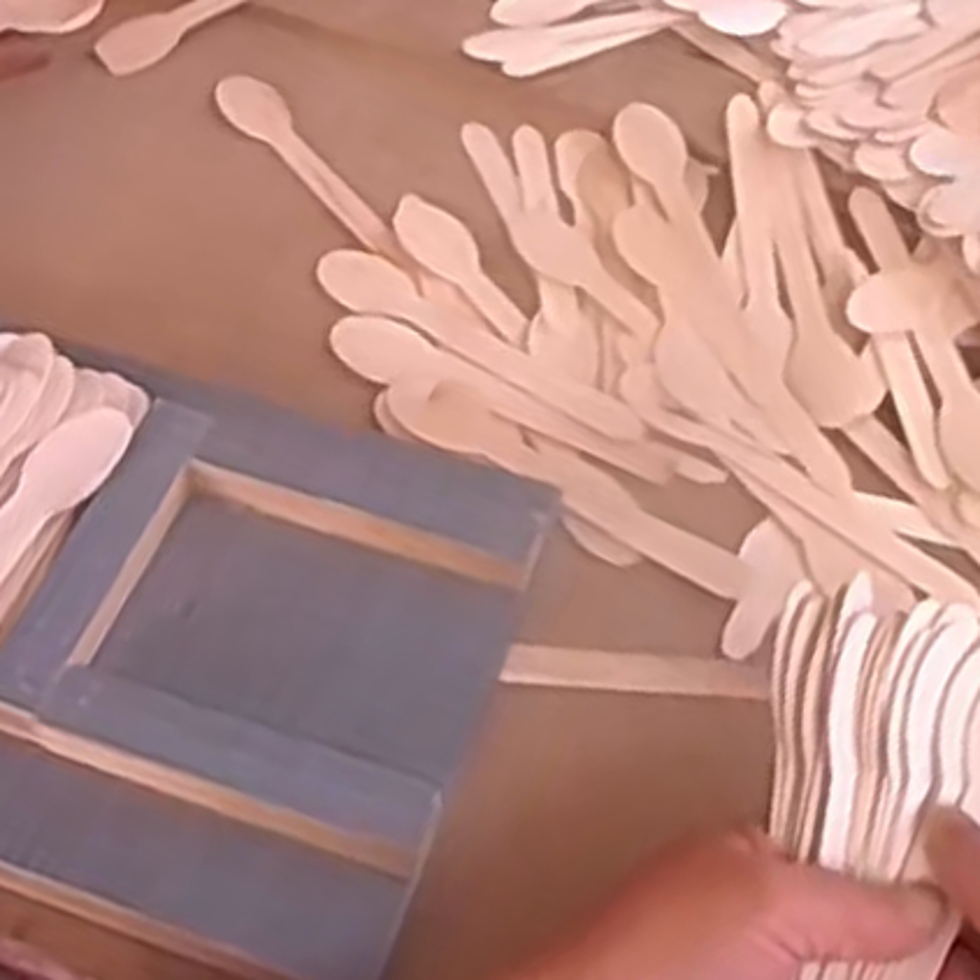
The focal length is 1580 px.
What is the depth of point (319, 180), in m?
0.698
